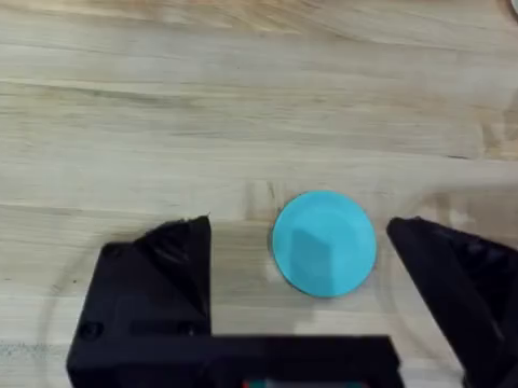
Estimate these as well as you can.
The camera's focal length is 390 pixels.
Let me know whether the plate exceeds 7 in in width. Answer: no
